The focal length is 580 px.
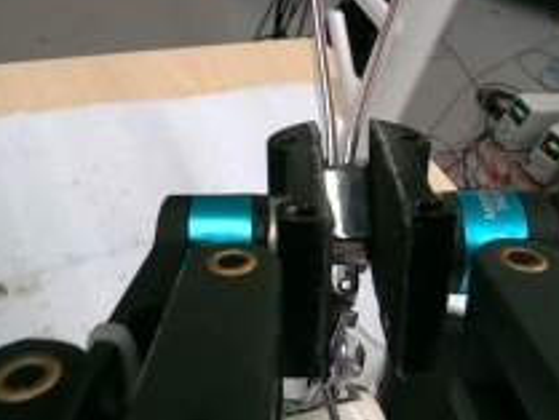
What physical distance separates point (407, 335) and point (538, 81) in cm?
214.9

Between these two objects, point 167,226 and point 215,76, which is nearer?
point 167,226

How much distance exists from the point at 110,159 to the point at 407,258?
0.338 metres

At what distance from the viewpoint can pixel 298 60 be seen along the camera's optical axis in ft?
1.836

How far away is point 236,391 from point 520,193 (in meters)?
0.059

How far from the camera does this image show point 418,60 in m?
0.215

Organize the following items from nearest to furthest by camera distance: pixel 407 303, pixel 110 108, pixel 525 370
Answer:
pixel 525 370 → pixel 407 303 → pixel 110 108

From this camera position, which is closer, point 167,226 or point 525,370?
point 525,370

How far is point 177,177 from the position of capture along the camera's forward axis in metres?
0.398

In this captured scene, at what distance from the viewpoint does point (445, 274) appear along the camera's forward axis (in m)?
0.087

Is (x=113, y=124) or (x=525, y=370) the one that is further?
(x=113, y=124)

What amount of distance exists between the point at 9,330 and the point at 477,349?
0.912ft

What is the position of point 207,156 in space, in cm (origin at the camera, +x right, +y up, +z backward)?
(-5.1, 3.8, -41.9)

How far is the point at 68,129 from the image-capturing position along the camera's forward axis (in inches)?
15.95

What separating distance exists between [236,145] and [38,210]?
147 mm

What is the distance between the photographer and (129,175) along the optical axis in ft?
1.276

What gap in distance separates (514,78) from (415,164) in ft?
6.836

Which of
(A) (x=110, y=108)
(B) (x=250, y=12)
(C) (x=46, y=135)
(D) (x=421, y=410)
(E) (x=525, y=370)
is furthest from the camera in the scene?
(B) (x=250, y=12)

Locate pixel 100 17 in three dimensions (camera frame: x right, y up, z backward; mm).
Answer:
(-511, 551, -1668)

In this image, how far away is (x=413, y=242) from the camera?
0.085 meters

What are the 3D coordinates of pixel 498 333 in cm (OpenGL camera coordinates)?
(2.6, -1.5, -6.8)

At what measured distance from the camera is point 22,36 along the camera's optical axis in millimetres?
1533

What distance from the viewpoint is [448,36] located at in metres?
2.084
